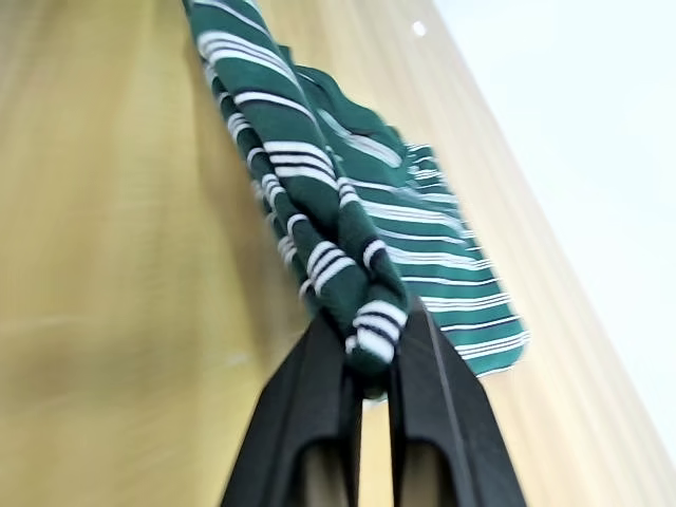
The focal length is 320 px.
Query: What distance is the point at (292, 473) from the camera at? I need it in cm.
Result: Close to 5.3 cm.
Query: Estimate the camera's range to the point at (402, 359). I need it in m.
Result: Approximately 0.064 m.
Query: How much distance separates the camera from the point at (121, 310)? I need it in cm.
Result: 12.2 cm, roughly.
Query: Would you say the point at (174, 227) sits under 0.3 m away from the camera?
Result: Yes.
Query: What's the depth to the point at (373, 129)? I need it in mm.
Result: It's about 274 mm away.
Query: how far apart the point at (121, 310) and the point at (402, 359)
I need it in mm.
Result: roughly 112 mm
